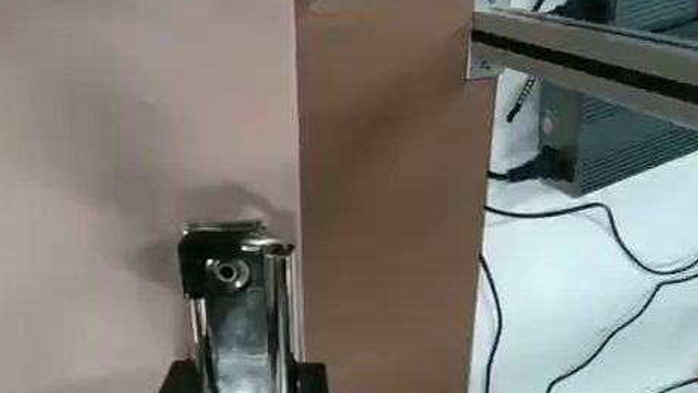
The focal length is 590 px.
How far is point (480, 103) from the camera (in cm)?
54.3
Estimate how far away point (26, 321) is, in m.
0.148
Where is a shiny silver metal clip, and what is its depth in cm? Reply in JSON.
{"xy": [235, 267], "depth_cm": 13.5}
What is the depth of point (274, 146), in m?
0.139
